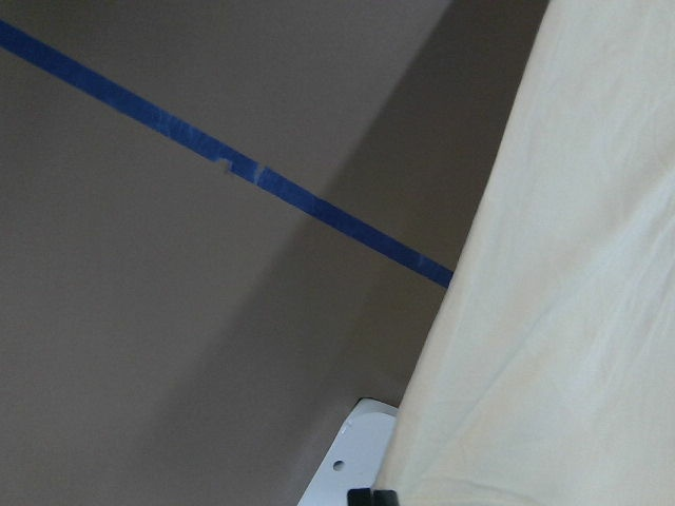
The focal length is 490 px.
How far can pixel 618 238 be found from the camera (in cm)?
26.4

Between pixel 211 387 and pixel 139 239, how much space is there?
0.301 ft

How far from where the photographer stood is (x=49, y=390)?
25.6 centimetres

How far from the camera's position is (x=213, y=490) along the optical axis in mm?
291

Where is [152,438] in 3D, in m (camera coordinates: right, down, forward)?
(-0.104, 0.102, 0.275)

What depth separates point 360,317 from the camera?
293 mm

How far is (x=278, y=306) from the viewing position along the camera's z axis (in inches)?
10.98

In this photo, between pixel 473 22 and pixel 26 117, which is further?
pixel 473 22

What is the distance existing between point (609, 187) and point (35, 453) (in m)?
0.336

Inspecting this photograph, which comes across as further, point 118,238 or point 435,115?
point 435,115

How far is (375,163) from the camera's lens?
0.908 feet

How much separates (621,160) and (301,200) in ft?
0.567

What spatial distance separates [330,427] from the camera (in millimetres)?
302

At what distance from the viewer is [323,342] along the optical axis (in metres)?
0.290

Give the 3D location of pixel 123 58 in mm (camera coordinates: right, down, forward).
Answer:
(-102, -94, 234)

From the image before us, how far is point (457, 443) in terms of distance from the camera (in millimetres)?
209

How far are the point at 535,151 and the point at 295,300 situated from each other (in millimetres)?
147

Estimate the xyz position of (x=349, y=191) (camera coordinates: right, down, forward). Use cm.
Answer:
(0.7, -3.6, 27.6)

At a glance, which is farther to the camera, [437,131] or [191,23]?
[437,131]

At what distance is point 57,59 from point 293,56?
0.367 feet

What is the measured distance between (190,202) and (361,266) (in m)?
0.101
